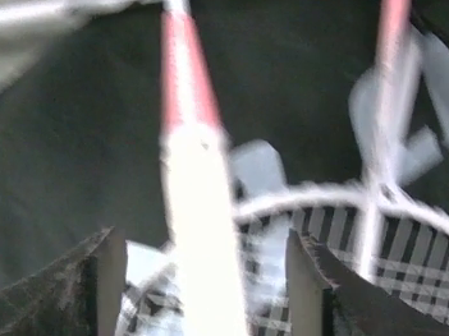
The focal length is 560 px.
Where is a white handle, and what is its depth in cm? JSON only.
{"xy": [212, 291], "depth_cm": 21.2}
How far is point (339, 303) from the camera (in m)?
0.090
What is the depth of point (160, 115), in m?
0.235
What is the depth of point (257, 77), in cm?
23.9
